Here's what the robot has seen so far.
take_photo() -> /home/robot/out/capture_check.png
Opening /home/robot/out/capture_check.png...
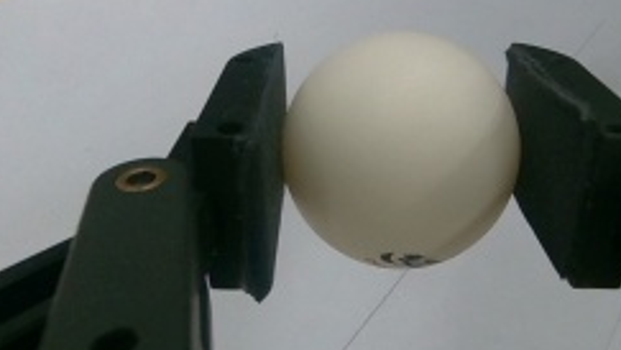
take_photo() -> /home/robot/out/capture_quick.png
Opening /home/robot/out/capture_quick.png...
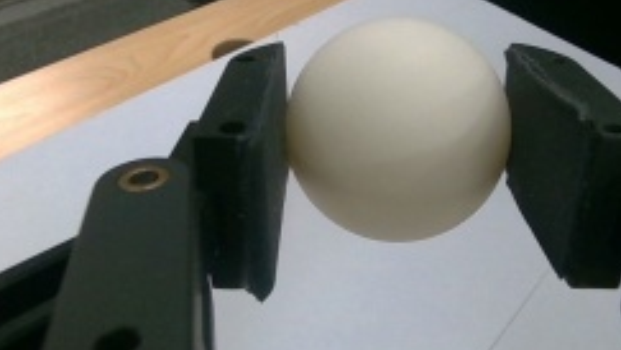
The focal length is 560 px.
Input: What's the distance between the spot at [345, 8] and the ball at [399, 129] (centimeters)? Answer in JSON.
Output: {"value_cm": 46.9}
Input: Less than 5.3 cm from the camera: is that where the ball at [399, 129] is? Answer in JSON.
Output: {"value": false}
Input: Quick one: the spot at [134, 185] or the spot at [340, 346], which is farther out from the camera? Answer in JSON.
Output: {"value": "spot at [340, 346]"}
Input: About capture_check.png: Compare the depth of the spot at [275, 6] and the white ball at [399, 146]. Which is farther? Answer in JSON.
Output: {"value": "spot at [275, 6]"}
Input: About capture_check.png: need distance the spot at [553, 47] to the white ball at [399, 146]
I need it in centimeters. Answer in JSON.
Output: {"value_cm": 34.0}
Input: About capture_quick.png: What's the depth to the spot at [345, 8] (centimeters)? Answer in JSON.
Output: {"value_cm": 54.0}
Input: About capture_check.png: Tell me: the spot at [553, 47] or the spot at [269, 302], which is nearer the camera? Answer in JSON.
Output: {"value": "spot at [269, 302]"}
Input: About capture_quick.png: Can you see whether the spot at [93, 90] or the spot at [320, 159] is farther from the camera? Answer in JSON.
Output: {"value": "spot at [93, 90]"}
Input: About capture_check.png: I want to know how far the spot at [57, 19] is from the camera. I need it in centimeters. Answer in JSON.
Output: {"value_cm": 35.0}
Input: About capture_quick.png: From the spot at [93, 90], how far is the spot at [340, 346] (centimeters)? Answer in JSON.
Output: {"value_cm": 29.8}
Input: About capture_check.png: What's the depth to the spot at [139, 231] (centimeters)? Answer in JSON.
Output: {"value_cm": 6.9}
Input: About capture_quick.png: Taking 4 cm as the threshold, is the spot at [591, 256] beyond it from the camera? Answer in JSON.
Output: {"value": true}
